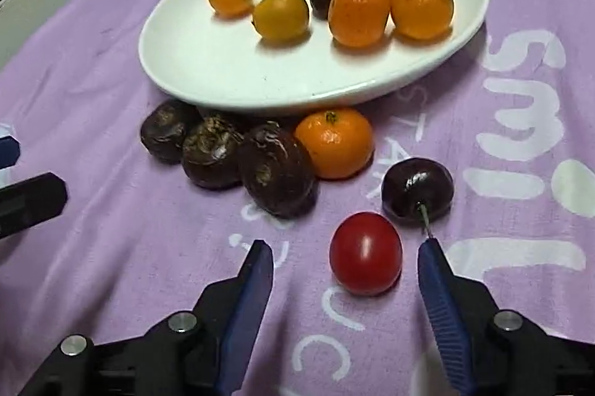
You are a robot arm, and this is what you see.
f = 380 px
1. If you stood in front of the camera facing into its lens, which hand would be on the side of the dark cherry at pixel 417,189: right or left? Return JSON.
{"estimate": "left"}
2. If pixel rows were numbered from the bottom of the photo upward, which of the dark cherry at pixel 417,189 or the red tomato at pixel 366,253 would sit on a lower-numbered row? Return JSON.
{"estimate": "the red tomato"}
